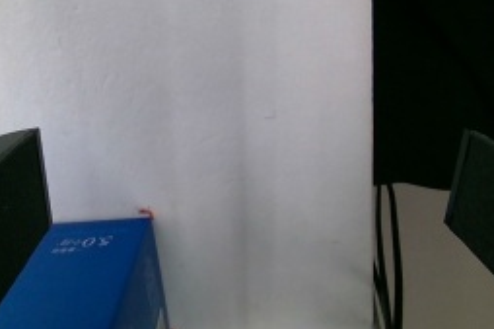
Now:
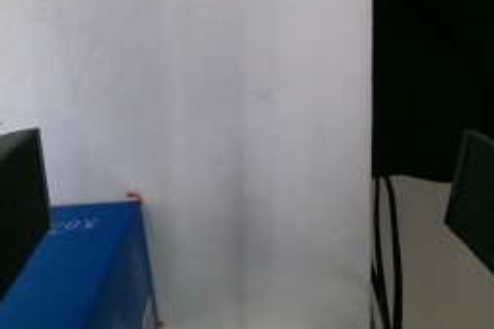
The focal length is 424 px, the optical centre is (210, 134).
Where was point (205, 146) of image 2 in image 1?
[213, 165]
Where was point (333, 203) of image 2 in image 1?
[336, 217]
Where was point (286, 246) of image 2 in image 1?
[291, 258]
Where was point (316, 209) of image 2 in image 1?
[319, 223]
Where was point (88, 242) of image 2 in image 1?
[104, 259]
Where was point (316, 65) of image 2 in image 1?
[318, 88]
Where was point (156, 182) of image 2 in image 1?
[167, 198]
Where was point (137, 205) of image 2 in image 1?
[148, 221]
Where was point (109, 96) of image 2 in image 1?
[122, 118]
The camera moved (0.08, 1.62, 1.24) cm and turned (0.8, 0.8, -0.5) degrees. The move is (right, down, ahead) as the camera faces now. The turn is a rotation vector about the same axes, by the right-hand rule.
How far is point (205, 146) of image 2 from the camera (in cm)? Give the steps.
Same point in image 1: (213, 165)
Lens distortion: small
With the camera's turn undone = (213, 165) rotated by (-0.8, -0.8, 0.5) degrees = (207, 171)
Disparity in y = 171 - 146 = 25 px
Pixels from centre = 171 - 134 = 37 px
Depth = (focal length * move down - pixels from centre * move ahead) / disparity = (424 * 1.62 - 37 * 1.24) / 25 = (686.88 - 45.88) / 25 = 641 / 25 = 25.6 cm
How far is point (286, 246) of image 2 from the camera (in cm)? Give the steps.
Same point in image 1: (291, 258)
Lens distortion: small
With the camera's turn undone = (291, 258) rotated by (-0.8, -0.8, 0.5) degrees = (284, 265)
Disparity in y = 265 - 246 = 19 px
Pixels from centre = 265 - 134 = 131 px
Depth = (focal length * move down - pixels from centre * move ahead) / disparity = (424 * 1.62 - 131 * 1.24) / 19 = (686.88 - 162.44) / 19 = 524.44 / 19 = 27.6 cm
